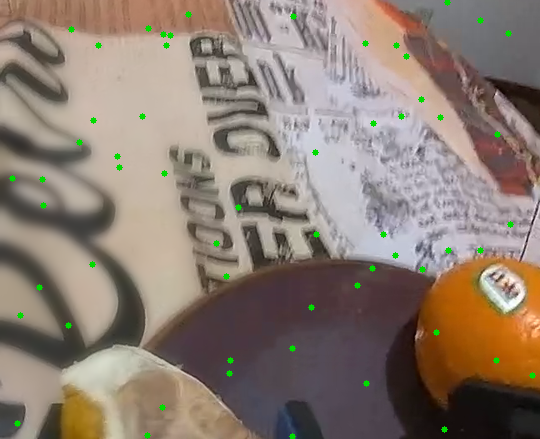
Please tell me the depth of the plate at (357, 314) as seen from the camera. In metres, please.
0.189 meters.
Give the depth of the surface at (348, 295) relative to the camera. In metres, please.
0.192 meters.
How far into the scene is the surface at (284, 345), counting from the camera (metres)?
0.173 meters.
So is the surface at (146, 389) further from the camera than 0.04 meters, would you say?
Yep.
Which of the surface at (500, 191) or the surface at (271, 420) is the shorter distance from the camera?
The surface at (271, 420).
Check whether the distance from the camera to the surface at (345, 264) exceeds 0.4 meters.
Nope.
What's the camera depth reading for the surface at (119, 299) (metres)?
0.187 meters.
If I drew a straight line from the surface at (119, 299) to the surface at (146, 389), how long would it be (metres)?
0.092 meters.
